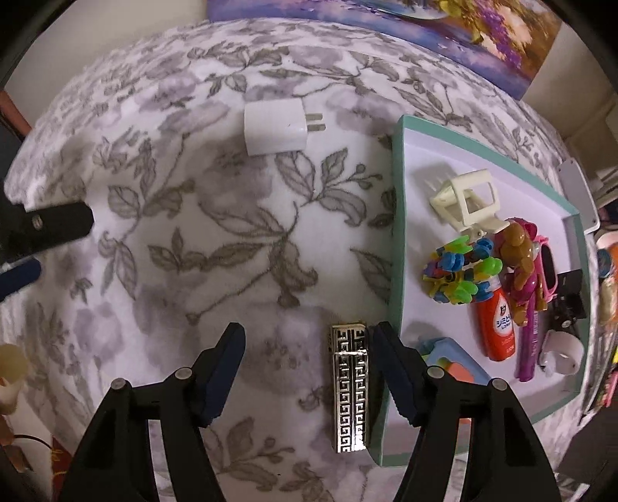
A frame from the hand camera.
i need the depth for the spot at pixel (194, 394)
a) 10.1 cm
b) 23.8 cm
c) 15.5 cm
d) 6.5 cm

d

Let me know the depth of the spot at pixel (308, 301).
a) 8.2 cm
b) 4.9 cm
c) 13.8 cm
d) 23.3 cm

c

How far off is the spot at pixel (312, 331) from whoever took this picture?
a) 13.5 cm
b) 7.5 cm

a

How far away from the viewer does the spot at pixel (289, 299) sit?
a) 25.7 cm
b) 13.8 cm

b

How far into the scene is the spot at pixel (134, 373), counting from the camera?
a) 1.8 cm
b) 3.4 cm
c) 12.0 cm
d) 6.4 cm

c

